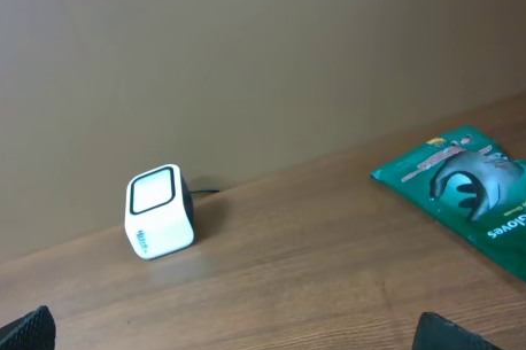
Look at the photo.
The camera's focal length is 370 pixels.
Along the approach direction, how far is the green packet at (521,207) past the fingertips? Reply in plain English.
I'd say 0.225 m.
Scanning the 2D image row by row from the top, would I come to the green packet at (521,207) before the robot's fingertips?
Yep.
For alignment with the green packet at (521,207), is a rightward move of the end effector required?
Yep.
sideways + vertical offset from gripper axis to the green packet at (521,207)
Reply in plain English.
Shift 0.256 m to the right and 0.078 m down.
